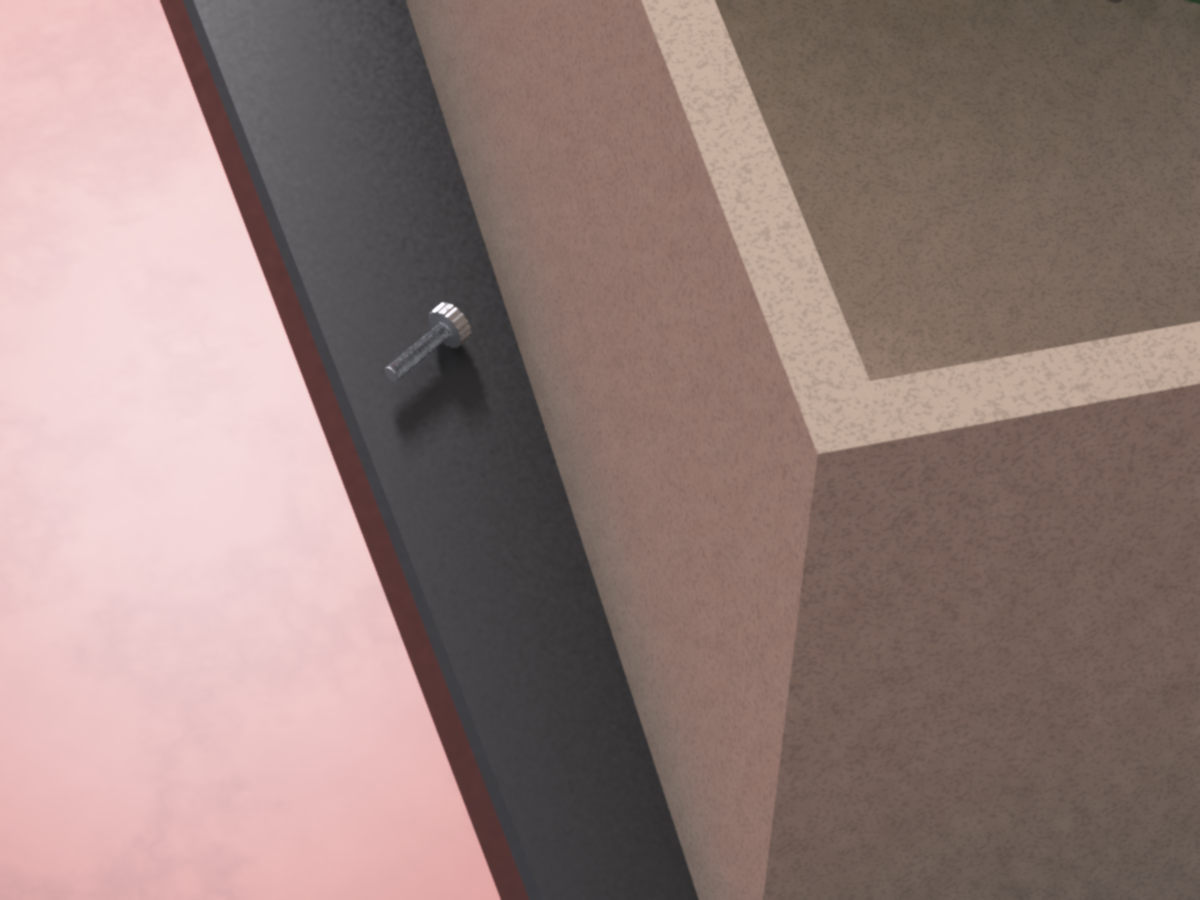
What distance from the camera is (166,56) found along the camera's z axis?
2.000 metres

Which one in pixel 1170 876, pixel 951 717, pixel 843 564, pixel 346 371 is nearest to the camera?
pixel 843 564

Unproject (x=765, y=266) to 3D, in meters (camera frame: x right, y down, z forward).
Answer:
(0.025, -0.028, 0.528)

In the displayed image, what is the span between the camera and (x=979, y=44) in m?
0.803

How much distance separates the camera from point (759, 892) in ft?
1.967

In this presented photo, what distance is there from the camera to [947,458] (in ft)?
1.686

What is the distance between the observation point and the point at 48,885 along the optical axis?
163.9 cm

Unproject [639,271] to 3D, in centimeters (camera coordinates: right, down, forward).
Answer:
(0.7, -3.1, 60.5)

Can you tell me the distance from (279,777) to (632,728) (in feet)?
3.349

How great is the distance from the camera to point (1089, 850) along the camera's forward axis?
0.614m

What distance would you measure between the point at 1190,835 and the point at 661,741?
0.344 ft

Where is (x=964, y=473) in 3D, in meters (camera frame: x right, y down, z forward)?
(0.055, 0.004, 0.518)

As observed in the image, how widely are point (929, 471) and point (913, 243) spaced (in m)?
0.252

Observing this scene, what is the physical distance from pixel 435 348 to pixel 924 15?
0.507 feet

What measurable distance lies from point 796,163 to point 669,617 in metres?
0.174

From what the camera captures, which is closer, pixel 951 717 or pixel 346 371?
pixel 951 717

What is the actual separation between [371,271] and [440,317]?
0.027 meters

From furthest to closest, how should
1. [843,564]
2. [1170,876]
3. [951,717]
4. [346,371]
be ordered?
[346,371], [1170,876], [951,717], [843,564]

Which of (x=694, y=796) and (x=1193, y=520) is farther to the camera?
(x=694, y=796)

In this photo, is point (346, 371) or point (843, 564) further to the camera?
point (346, 371)

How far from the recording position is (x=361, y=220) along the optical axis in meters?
0.765

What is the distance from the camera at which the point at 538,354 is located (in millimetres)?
720

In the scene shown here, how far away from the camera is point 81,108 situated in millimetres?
1971
